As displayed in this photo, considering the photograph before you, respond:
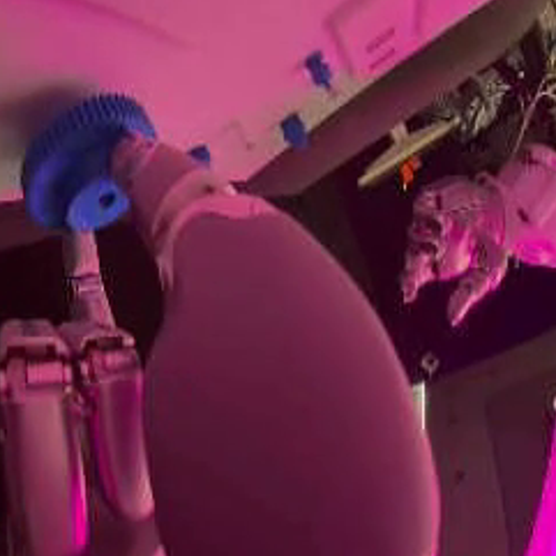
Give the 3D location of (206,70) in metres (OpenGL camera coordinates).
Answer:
(-0.031, 0.084, -0.141)

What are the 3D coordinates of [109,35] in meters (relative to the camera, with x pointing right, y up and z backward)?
(-0.053, 0.070, -0.085)

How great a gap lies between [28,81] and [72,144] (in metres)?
0.027

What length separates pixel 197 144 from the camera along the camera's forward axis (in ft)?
0.691

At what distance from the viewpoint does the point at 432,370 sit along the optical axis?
2345 millimetres

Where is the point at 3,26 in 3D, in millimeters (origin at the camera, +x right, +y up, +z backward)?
(-71, 61, -52)

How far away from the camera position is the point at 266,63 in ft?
0.547

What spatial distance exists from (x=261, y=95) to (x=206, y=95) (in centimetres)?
5.1

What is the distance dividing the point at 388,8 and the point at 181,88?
0.442 feet

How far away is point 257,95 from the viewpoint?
0.653 ft

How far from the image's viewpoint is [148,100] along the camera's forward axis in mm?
133

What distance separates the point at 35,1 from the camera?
0.180 ft

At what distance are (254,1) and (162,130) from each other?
0.085 metres

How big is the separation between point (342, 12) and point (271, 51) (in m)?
0.045

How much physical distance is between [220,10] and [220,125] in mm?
103

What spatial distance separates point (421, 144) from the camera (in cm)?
141.9

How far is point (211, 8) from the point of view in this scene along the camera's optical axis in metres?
0.101

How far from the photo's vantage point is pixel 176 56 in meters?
0.118
